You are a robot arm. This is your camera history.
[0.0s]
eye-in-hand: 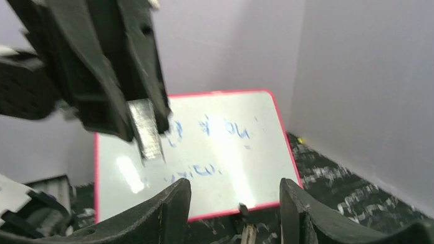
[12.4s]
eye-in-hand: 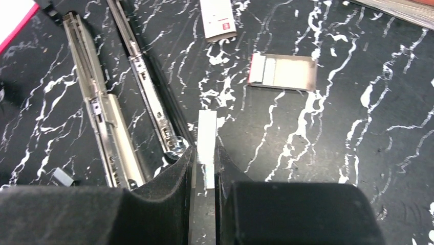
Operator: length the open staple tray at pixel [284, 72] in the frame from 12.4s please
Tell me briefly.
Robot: Looks like 3.0 inches.
